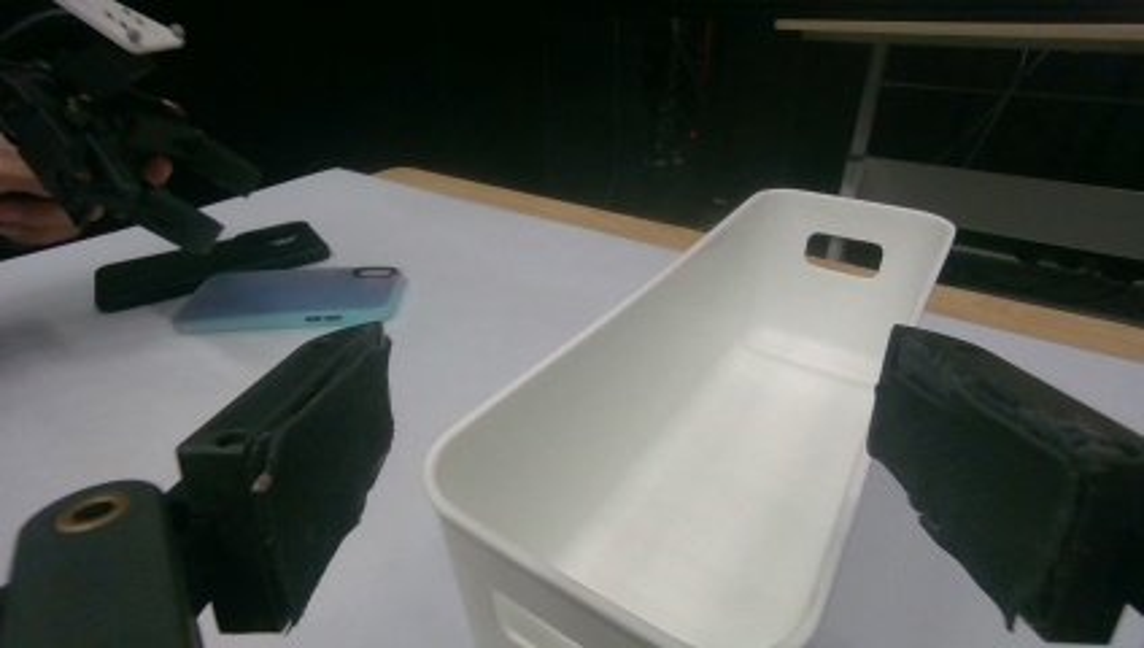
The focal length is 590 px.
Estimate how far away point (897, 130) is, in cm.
167.3
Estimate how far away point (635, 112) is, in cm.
160.3
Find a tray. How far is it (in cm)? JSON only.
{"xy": [608, 325], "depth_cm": 21.0}
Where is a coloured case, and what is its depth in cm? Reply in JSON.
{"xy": [290, 301], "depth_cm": 40.9}
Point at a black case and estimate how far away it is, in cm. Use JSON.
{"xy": [217, 265], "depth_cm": 45.9}
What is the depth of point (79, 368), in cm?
35.8
